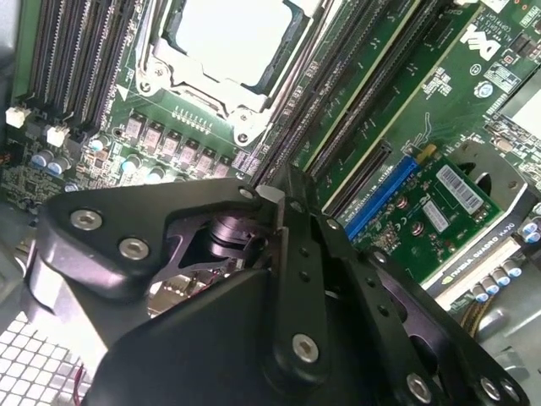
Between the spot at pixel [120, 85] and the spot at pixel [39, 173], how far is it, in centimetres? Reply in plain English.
Just about 8.3 centimetres.
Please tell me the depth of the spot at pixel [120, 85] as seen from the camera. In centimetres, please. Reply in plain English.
Its depth is about 17.1 centimetres.
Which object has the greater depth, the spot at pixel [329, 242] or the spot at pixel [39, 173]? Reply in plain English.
The more distant is the spot at pixel [39, 173].
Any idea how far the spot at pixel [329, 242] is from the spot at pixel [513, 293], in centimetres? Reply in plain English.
Just about 18.8 centimetres.
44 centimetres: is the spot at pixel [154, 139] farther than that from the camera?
no
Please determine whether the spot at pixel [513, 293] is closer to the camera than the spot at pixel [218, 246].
no
